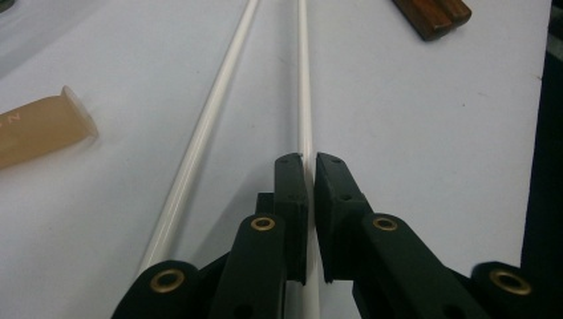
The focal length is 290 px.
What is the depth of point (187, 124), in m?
0.125
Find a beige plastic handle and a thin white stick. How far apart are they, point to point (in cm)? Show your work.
Beige plastic handle: at (48, 124), depth ≈ 10.2 cm
Thin white stick: at (157, 251), depth ≈ 10.0 cm
Offset across the image ≈ 6.0 cm
Depth offset = 10.2 − 10.0 = 0.2 cm
Total distance = √(offset across the image² + depth offset²) = √(6.0² + 0.2²) = 6.0 cm
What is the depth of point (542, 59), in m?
0.172
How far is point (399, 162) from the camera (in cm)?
12.8
